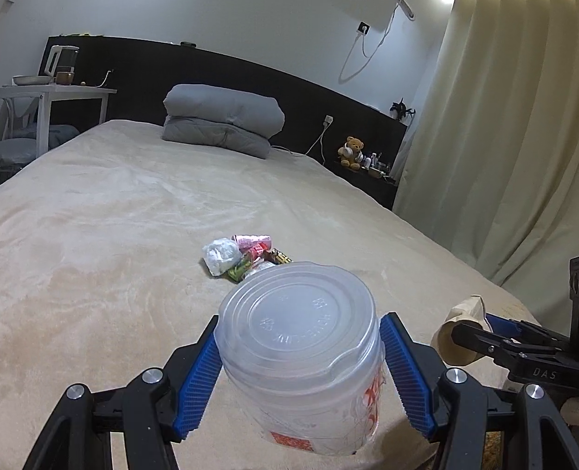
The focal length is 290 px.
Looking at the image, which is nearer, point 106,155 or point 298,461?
point 298,461

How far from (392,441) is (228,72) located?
6.760 ft

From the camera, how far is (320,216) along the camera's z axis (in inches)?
32.63

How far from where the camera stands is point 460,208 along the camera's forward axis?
1.608 meters

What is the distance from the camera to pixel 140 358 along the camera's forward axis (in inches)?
8.87

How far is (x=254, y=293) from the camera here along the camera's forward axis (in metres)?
0.105

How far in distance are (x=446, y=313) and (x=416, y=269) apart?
185 millimetres

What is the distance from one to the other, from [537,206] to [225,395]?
1461mm

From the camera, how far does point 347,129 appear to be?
7.146 feet

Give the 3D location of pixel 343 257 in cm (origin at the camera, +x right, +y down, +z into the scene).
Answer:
(11.3, 4.7, 59.6)

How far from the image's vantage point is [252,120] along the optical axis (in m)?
1.487

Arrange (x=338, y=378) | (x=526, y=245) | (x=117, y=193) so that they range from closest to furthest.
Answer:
(x=338, y=378), (x=117, y=193), (x=526, y=245)

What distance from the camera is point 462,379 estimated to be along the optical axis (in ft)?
0.195

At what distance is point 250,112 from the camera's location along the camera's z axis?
4.825 feet

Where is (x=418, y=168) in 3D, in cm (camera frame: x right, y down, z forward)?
(98.6, -52.3, 200.8)

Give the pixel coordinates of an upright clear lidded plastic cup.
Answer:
(305,357)

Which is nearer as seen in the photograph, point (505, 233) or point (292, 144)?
point (505, 233)

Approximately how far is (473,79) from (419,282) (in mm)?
1835
